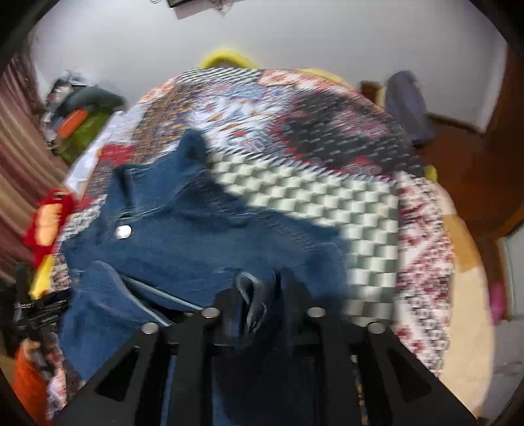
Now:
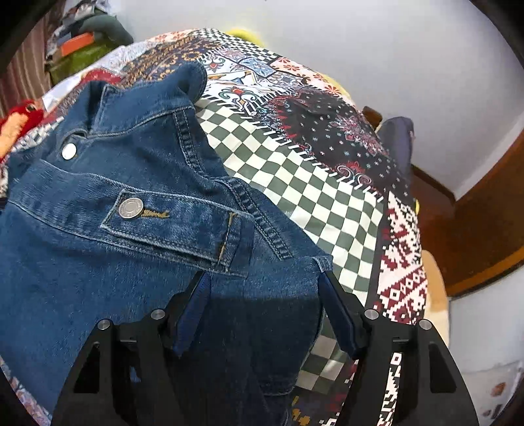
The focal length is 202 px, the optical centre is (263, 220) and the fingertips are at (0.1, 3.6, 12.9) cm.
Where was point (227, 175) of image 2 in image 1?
[255, 209]
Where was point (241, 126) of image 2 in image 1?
[256, 166]
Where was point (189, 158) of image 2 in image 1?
[220, 206]
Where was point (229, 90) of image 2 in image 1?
[234, 135]
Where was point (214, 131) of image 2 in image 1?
[236, 180]
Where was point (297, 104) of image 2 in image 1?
[296, 120]
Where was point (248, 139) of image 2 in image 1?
[266, 175]
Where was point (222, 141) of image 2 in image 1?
[246, 186]
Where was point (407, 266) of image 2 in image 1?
[431, 237]
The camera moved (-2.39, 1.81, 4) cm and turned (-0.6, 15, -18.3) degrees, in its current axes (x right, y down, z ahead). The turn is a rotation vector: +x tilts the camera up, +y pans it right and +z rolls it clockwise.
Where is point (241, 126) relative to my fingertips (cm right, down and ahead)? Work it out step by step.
Match in image 1: (256, 166)
Lens distortion: too large to triangulate
Depth ≈ 18.6 cm
Right of the camera ≈ -2.3 cm
Down from the camera ≈ -9.4 cm
From the fingertips = (right, down, depth) - fingertips = (-2.3, -9.4, 18.6) - (0.1, 3.6, 12.9) = (-2.4, -13.0, 5.7) cm
Between the fingers? no
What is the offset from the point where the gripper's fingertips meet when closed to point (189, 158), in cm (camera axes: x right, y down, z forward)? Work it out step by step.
Match in image 1: (220, 206)
Lens distortion: too large to triangulate
Depth ≈ 13.9 cm
Right of the camera ≈ -5.6 cm
Down from the camera ≈ -4.6 cm
From the fingertips = (right, down, depth) - fingertips = (-5.6, -4.6, 13.9) - (0.1, 3.6, 12.9) = (-5.7, -8.2, 1.0) cm
Between the fingers? no
